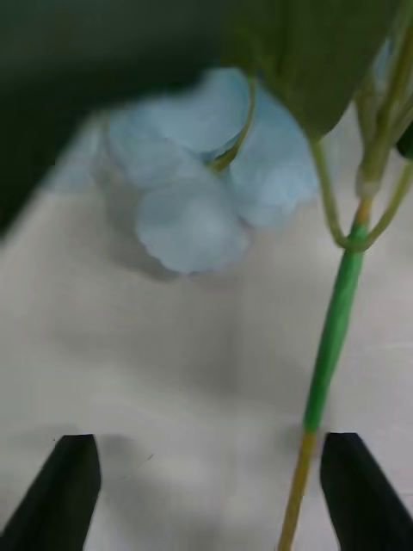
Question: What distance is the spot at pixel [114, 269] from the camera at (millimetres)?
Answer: 108 mm.

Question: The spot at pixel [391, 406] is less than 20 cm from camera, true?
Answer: Yes

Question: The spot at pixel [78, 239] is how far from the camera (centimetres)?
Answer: Roughly 10.8 cm from the viewpoint.

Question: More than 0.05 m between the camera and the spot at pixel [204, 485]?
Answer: Yes

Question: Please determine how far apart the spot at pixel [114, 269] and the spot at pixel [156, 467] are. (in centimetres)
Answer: It's about 6.6 cm.

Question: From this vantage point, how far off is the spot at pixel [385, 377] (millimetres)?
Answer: Somewhere near 105 mm.

